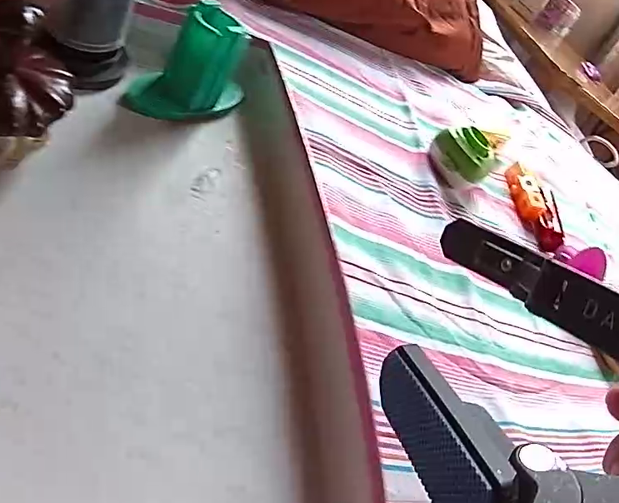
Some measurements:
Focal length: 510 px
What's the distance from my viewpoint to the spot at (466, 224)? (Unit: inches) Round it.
About 9 in.

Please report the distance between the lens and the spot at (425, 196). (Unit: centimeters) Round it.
About 37 cm.

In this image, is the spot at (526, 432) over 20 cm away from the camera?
Yes.

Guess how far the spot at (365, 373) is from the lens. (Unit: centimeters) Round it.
About 19 cm.

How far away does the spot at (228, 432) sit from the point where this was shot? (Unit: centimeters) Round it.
About 18 cm.

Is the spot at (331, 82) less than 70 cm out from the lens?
Yes.

